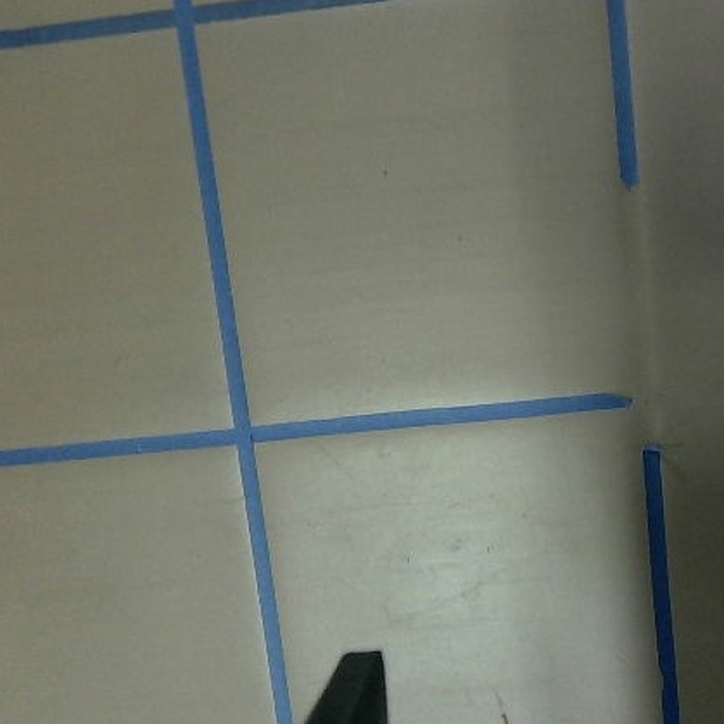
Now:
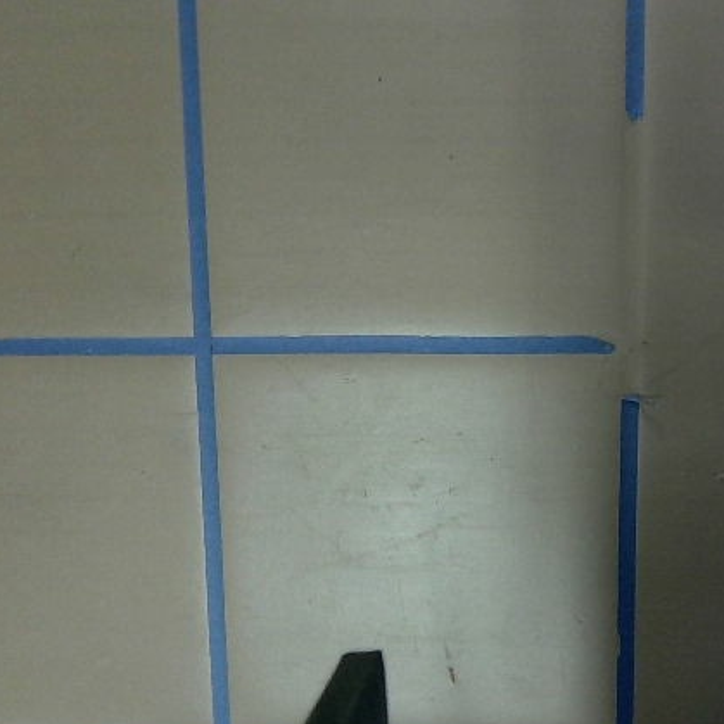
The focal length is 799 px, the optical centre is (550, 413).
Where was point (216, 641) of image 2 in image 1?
[283, 708]
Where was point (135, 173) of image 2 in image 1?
[165, 281]
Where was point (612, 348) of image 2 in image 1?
[629, 402]
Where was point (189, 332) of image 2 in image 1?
[229, 424]
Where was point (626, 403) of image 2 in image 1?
[647, 453]
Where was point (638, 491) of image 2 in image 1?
[666, 534]
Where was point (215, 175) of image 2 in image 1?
[239, 275]
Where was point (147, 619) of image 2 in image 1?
[216, 693]
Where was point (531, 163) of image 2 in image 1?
[535, 235]
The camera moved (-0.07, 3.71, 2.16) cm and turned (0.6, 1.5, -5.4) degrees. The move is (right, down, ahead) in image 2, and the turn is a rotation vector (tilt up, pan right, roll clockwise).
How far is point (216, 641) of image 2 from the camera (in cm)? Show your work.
Same point in image 1: (283, 708)
Lens distortion: small
Corrected for the turn = (283, 708) rotated by (-0.6, -1.5, 5.4) degrees = (231, 693)
Parallax in y = 693 − 641 = 52 px
Pixels from centre = 693 − 413 = 280 px
Depth = (focal length × move down − pixels from centre × move ahead) / parallax = (799 × 3.71 − 280 × 2.16) / 52 = (2964.29 − 604.8) / 52 = 2359.49 / 52 = 45.4 cm
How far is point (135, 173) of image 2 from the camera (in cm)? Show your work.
Same point in image 1: (165, 281)
Lens distortion: small
Corrected for the turn = (165, 281) rotated by (-0.6, -1.5, 5.4) degrees = (154, 251)
Parallax in y = 251 − 173 = 78 px
Pixels from centre = 251 − 413 = -162 px
Depth = (focal length × move down − pixels from centre × move ahead) / parallax = (799 × 3.71 − (-162) × 2.16) / 78 = (2964.29 − (-349.92)) / 78 = 3314.21 / 78 = 42.5 cm
